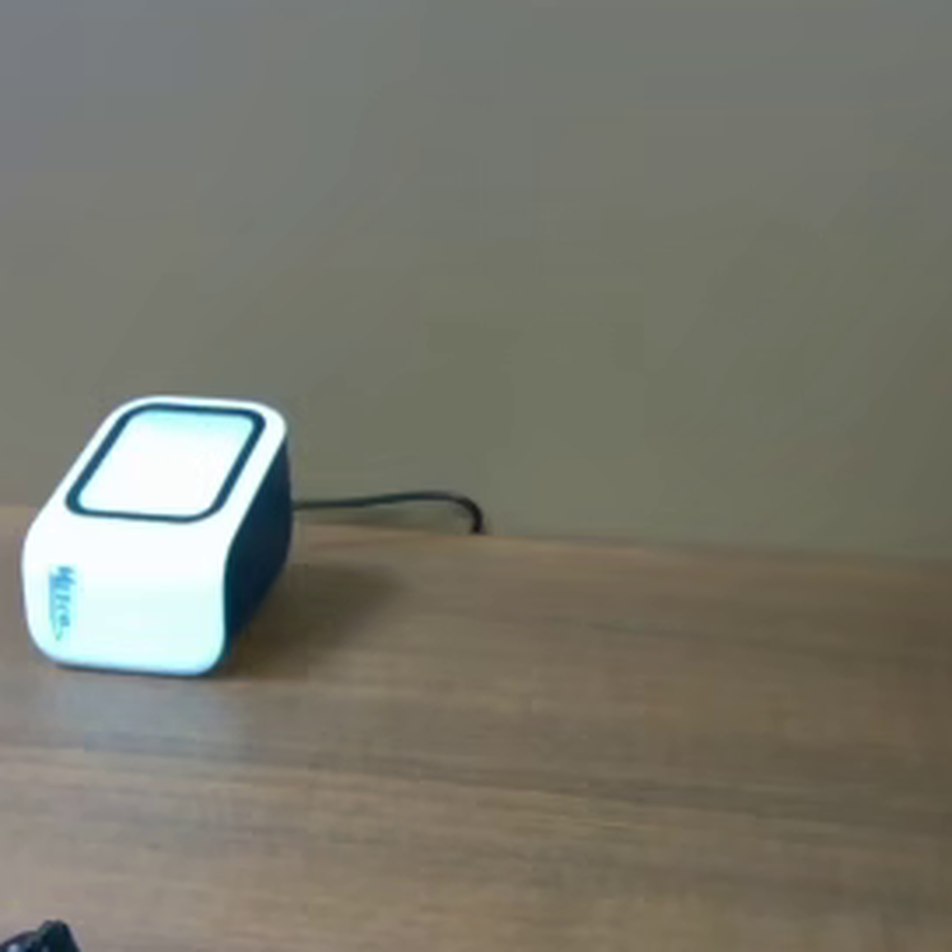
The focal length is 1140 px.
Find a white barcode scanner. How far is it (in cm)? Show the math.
Position in the image: (159, 540)
Edges: (31, 526), (290, 542)
Span in pixels = √((290 − 31)² + (542 − 526)²) = 259 px
Physical span ≈ 11.1 cm
Depth = focal length × physical span ÷ span in pixels = 1140 × 11.1 ÷ 259 = 48.9 cm
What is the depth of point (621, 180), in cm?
56.1
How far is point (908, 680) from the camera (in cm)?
51.9
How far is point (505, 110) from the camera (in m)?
0.550
